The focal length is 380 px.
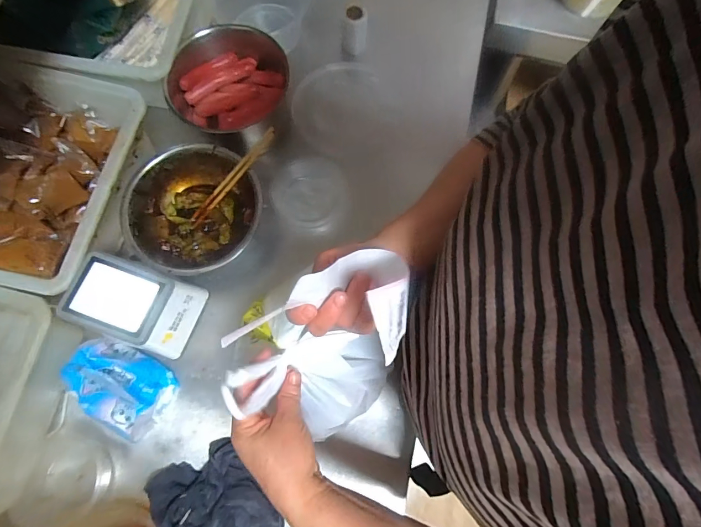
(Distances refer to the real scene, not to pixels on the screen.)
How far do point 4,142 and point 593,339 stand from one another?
0.704 metres

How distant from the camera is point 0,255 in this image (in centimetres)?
45.8

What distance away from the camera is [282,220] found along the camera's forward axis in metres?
0.599

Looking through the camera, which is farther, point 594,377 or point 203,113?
point 203,113

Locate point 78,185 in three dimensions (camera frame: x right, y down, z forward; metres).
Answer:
(-0.391, -0.112, 0.552)

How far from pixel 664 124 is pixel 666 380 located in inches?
4.83

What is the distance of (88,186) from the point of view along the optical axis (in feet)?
1.835

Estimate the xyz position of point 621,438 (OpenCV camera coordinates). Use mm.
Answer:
(110, 71, 156)

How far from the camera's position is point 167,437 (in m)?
0.499

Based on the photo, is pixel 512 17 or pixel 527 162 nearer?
pixel 527 162

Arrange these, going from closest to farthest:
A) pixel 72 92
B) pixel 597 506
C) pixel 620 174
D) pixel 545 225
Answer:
pixel 597 506, pixel 620 174, pixel 545 225, pixel 72 92

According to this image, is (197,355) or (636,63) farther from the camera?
(197,355)

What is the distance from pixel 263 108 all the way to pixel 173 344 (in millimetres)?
371

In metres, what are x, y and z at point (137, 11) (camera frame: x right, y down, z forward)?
(-0.338, -0.399, 0.610)

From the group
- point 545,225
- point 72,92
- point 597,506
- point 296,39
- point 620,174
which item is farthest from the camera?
point 296,39

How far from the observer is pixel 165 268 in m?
0.495

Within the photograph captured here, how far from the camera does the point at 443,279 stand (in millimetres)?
301

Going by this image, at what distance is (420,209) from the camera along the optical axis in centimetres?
38.7

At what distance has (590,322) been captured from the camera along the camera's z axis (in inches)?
7.39

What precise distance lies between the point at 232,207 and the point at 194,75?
20.4cm

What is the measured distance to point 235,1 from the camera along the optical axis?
0.701m

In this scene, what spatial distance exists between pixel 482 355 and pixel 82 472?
20.25 inches

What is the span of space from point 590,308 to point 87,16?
760mm
